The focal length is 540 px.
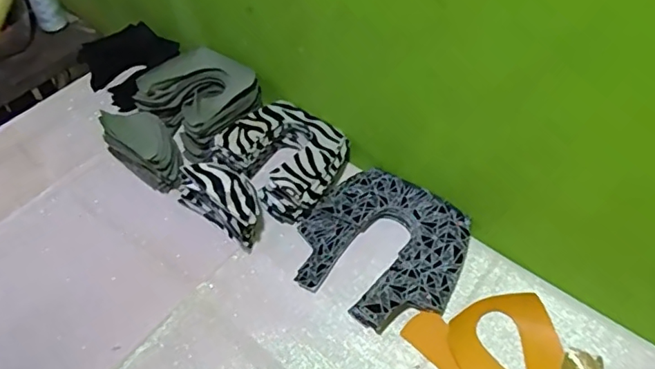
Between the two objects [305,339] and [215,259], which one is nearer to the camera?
[305,339]

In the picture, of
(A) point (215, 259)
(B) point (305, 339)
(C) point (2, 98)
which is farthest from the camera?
(C) point (2, 98)

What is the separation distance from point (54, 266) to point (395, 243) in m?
0.42

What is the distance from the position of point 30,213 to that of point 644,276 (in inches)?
29.26

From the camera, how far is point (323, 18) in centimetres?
66.1

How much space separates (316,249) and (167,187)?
0.23 metres

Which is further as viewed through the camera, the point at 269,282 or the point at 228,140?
the point at 228,140

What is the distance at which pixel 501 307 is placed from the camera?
0.62 m

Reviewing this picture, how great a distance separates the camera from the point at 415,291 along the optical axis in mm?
618

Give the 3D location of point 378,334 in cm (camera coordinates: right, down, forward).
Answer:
(5.7, 16.9, 61.3)

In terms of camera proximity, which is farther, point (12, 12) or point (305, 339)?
point (12, 12)

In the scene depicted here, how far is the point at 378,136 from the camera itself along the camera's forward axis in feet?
2.40

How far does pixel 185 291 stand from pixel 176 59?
1.202ft

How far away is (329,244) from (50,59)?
0.65m

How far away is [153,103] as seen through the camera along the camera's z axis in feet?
2.58

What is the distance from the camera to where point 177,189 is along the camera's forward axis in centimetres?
73.7

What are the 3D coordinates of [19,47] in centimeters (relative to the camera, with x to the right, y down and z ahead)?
(-54.5, -24.3, 96.2)

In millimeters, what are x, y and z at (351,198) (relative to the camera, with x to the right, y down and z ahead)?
(31, 18, 702)

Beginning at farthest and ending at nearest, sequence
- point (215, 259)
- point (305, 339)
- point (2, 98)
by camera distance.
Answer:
point (2, 98)
point (215, 259)
point (305, 339)

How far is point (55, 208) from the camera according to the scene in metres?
0.73

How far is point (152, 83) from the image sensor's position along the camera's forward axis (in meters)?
0.79

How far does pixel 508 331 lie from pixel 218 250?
1.177ft

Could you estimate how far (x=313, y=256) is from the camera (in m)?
0.67
